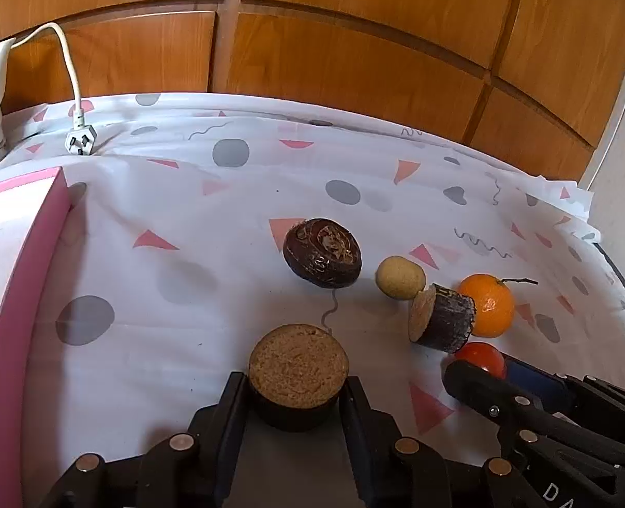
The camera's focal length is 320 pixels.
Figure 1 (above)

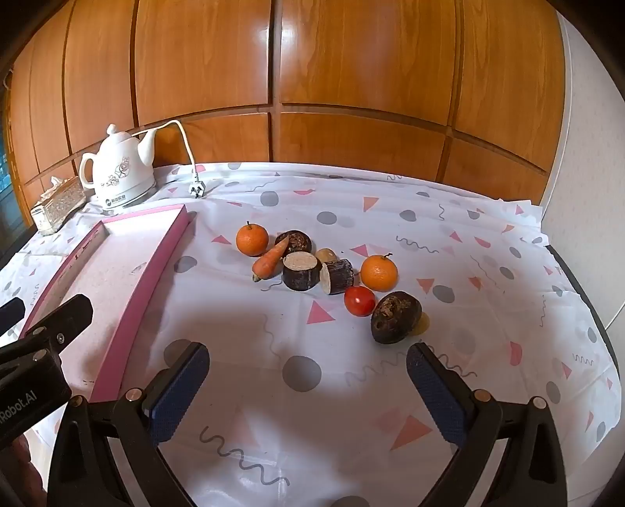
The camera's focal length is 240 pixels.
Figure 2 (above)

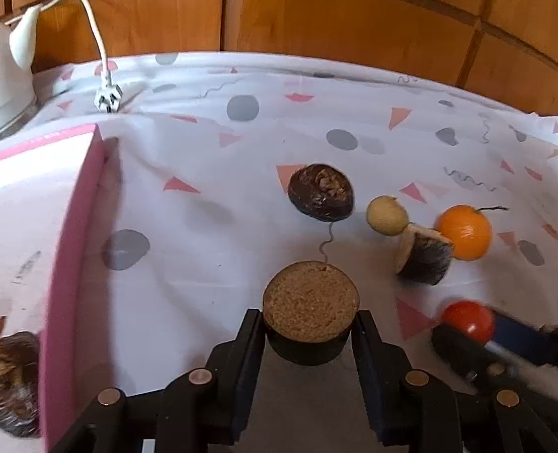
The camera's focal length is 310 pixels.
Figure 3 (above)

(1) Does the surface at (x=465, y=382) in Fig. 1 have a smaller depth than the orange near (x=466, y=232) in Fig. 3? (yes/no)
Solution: Yes
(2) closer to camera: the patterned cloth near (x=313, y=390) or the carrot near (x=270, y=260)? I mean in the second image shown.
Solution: The patterned cloth
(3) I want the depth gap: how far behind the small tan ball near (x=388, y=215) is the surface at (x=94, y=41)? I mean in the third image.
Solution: Around 5.8 in
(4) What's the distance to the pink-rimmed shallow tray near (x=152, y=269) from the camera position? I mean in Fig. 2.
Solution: Around 8.6 in
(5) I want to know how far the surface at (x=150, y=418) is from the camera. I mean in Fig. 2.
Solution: Around 2.1 in
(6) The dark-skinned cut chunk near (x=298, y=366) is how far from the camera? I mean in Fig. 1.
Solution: Around 4.1 in
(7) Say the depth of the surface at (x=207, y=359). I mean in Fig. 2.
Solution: Around 4.0 in
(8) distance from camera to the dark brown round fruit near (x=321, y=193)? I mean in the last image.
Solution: Around 7.5 in
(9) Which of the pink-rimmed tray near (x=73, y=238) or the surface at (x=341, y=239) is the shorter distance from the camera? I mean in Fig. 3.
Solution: The pink-rimmed tray near (x=73, y=238)
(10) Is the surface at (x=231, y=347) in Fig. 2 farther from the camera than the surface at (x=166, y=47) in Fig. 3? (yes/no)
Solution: No
